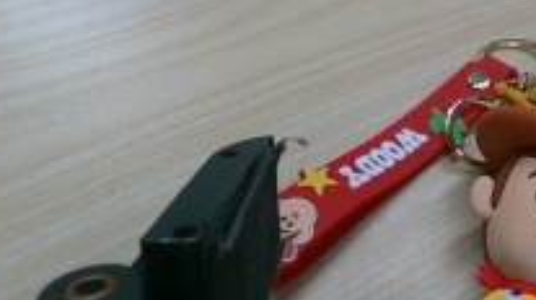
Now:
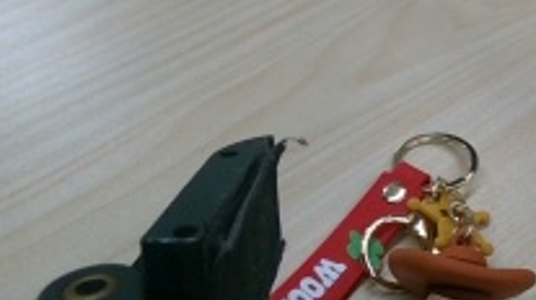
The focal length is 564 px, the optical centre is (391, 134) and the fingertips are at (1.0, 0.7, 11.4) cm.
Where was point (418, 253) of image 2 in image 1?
[514, 112]
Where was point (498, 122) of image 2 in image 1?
out of view
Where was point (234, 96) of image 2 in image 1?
out of view
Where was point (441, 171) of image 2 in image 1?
[527, 69]
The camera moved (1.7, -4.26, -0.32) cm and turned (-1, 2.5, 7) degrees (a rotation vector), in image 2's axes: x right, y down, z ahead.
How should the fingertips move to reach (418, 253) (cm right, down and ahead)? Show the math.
Match in image 1: (514, 112)
Lens distortion: small
Corrected for the turn = (514, 112) rotated by (1, -2.5, -7) degrees = (484, 89)
Shift in y = 89 − 253 = -164 px
Pixels from centre = 89 − 134 = -45 px
Depth = (focal length × move down − pixels from centre × move ahead) / shift = (564 × (-4.26) − (-45) × (-0.32)) / (-164) = (-2402.64 − 14.4) / (-164) = -2417.04 / (-164) = 14.7 cm
Right of the camera = (x − centre x) × depth / focal length = (418 − 391) × 14.7 / 564 = 0.7 cm
Down from the camera = (y − centre y) × depth / focal length = (253 − 134) × 14.7 / 564 = 3.1 cm
From the fingertips = (right, down, depth) − fingertips = (0.7, 3.1, 14.7) − (1.0, 0.7, 11.4) = (-0.3, 2.4, 3.3) cm
Is that point where the fingertips would close? no
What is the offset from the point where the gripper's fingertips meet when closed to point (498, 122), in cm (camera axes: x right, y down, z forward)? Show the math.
Match in image 1: out of view, so can't triangulate
Estimated depth ≈ 21.7 cm
Right of the camera = (x − centre x) × depth / focal length = (498 − 391) × 21.7 / 564 = 4.1 cm
Down from the camera = (y − centre y) × depth / focal length = (122 − 134) × 21.7 / 564 = -0.5 cm
From the fingertips = (right, down, depth) − fingertips = (4.1, -0.5, 21.7) − (1.0, 0.7, 11.4) = (3.1, -1.2, 10.3) cm
Is that point where the fingertips would close? no
